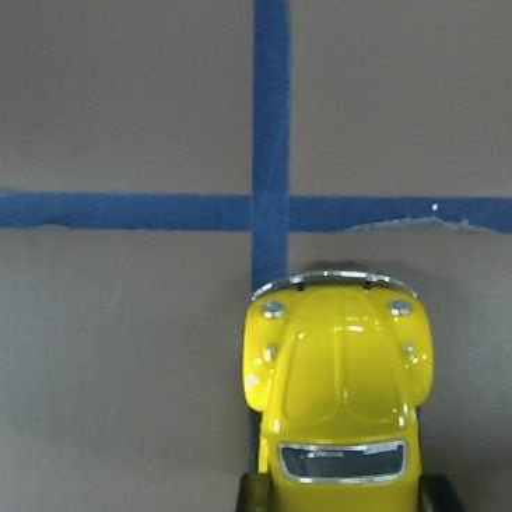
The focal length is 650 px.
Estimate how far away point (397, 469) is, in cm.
14.6
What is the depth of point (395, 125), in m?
0.175
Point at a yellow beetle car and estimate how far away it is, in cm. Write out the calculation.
Location: (337, 342)
Edges: (260, 442), (417, 442)
Apparent size = 417 - 260 = 157 px
Real size ~ 3.6 cm
Distance = focal length * real size / apparent size = 650 * 3.6 / 157 = 14.9 cm
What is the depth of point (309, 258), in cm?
17.9
